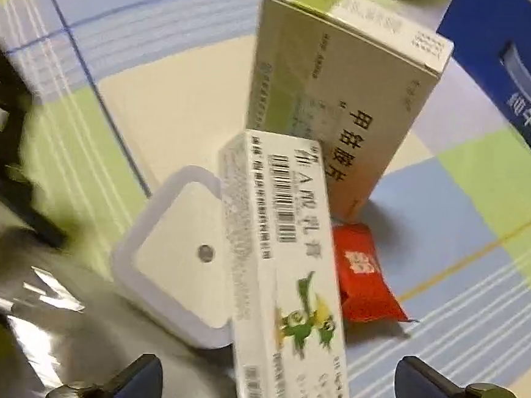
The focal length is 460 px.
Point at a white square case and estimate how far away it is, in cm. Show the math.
Pixel: (182, 259)
Edge pixels: (161, 185), (176, 335)
Span in the image = √((176 - 161)² + (335 - 185)²) = 151 px
Real span ≈ 6.3 cm
Depth = focal length · real span / span in the image = 460 · 6.3 / 151 = 19.2 cm
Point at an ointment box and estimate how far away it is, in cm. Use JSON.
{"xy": [286, 284], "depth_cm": 17.9}
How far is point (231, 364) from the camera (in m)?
0.20
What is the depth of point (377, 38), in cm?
14.4
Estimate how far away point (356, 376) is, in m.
0.22
